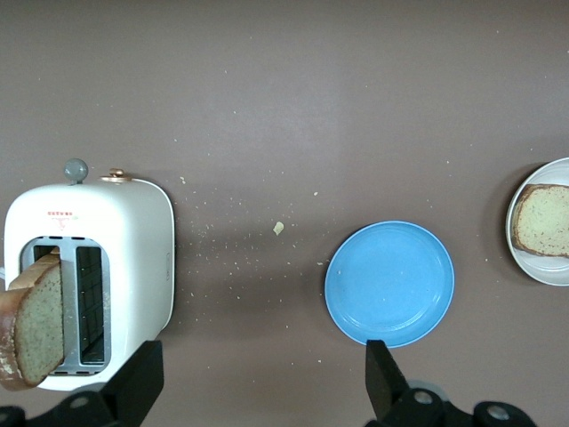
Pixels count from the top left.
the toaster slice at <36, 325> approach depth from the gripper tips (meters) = 0.146
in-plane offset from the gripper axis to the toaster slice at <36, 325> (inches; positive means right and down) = (-8.7, 2.0)
